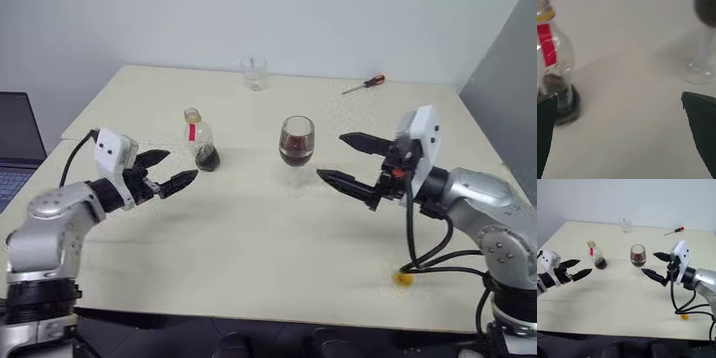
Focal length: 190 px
- Compare the depth of the spot at pixel (x=715, y=26) and the spot at pixel (x=664, y=73). Which is farther?
- The spot at pixel (x=664, y=73), it's more distant.
- Compare the depth of the spot at pixel (x=691, y=87) and the spot at pixel (x=572, y=107). Which is farther?
- The spot at pixel (x=691, y=87), it's more distant.
- Compare the depth of the spot at pixel (x=538, y=30) and the spot at pixel (x=707, y=22). Which is farther?
- The spot at pixel (x=707, y=22), it's more distant.
- How much is the distance from the spot at pixel (x=691, y=87) to the spot at pixel (x=538, y=30)? [cm] A rough figure will do.
- Roughly 23 centimeters.
- How far from the camera would you say the spot at pixel (x=699, y=5) is? [cm] A rough figure will do.
- Somewhere near 23 centimeters.
- How far are the spot at pixel (x=715, y=26) and the spot at pixel (x=572, y=107) from each other? [cm] A rough figure will do.
- ~21 centimeters
